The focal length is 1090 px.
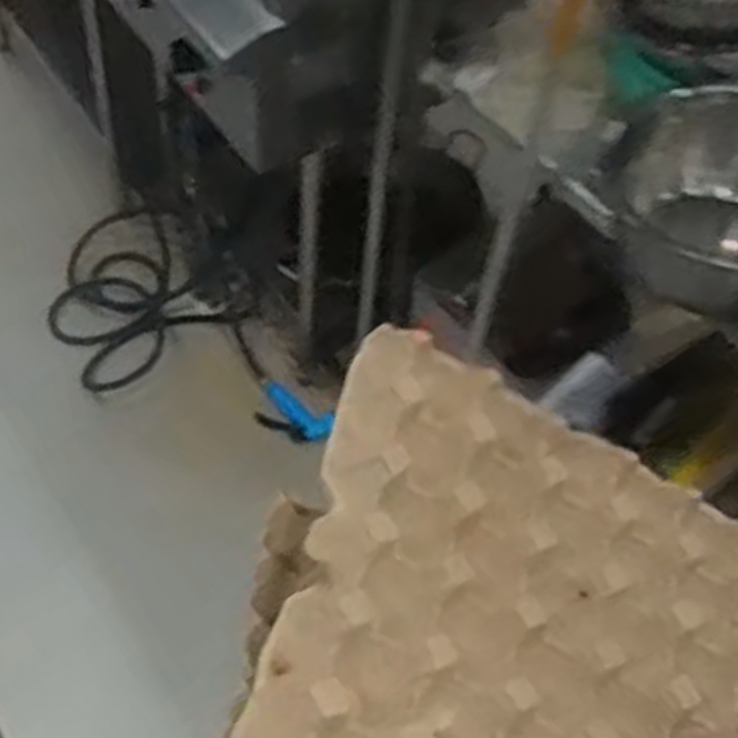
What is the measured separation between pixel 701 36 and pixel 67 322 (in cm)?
127.2

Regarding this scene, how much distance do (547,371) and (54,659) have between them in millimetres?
895

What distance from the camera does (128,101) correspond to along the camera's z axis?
6.818ft

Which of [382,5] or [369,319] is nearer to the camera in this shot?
[382,5]

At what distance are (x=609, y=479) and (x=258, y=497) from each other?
1266mm

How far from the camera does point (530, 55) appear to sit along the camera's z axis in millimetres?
1472

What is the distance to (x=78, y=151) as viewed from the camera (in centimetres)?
251.2

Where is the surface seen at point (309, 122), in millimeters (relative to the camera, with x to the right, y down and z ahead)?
(-92, -370, 1673)

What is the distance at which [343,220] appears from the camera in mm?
1766

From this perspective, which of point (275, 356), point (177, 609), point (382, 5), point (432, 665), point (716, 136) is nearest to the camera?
point (432, 665)

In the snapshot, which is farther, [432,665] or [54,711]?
[54,711]

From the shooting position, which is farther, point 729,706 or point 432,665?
point 729,706

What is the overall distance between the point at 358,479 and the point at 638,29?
0.913 meters

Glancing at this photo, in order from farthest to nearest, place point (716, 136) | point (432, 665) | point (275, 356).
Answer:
point (275, 356) → point (716, 136) → point (432, 665)

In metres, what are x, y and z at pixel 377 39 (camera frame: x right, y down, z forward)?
(0.008, -0.440, 1.511)

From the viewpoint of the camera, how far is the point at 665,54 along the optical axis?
1.296 meters

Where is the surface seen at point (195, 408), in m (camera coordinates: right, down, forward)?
(-0.319, 0.073, 1.974)

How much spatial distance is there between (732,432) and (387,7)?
0.734 meters

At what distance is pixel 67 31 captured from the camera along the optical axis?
256.4 cm

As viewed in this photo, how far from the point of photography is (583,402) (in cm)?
152.9

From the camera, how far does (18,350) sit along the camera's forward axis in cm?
205.4

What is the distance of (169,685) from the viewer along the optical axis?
1.684 metres

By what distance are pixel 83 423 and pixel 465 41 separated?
0.945 m
